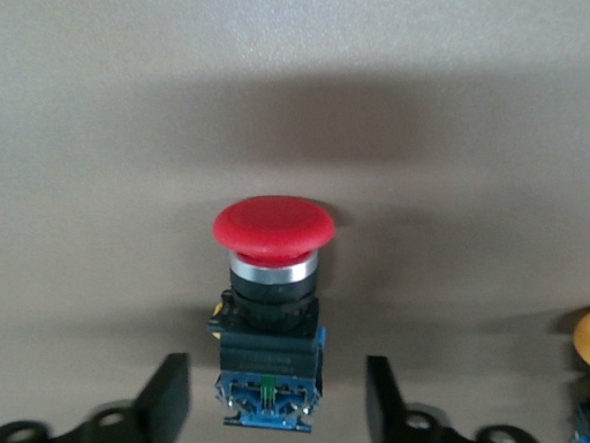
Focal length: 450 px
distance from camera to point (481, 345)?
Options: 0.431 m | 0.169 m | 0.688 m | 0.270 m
0.169 m
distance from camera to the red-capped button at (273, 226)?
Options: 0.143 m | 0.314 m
0.143 m
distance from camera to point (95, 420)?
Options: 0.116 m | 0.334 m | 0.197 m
0.116 m
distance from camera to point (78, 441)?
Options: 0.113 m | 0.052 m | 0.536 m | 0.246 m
0.113 m
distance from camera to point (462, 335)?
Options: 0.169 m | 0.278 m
0.169 m
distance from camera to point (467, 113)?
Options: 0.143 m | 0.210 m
0.143 m
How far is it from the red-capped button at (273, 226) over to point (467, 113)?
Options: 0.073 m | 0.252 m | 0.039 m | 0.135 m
0.073 m
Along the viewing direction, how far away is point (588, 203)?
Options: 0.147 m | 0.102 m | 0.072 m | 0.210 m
0.147 m
